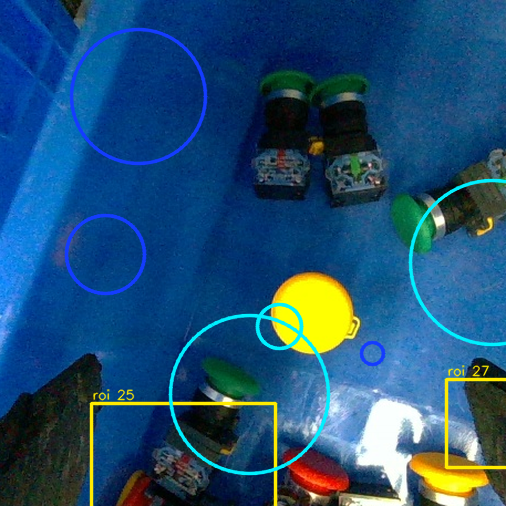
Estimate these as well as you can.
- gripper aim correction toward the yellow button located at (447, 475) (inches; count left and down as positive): [-4, 5]
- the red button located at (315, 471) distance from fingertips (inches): 6
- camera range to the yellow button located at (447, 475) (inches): 9
